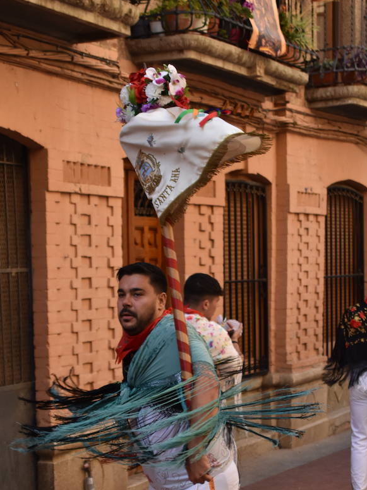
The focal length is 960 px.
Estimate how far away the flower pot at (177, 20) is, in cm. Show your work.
Endpoints: (161, 17), (192, 17)
Actual size ≈ 30.9 cm
Apparent size = 192 - 161 = 31 px
Depth = focal length * actual size / apparent size = 960 * 30.9 / 31 = 956.9 cm
